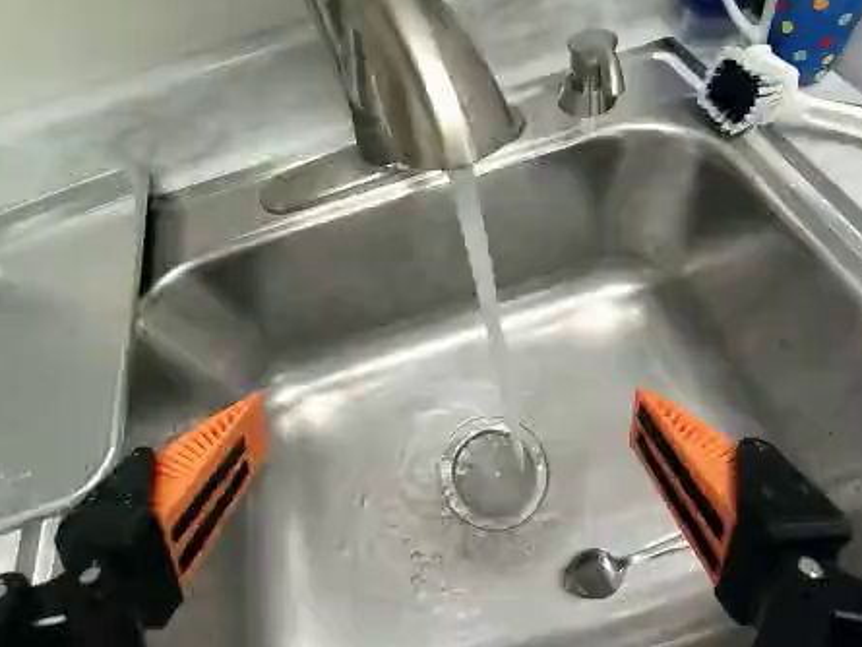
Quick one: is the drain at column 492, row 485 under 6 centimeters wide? No.
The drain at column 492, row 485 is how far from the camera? Approximately 47.7 centimeters.
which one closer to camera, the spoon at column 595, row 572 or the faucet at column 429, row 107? It's the faucet.
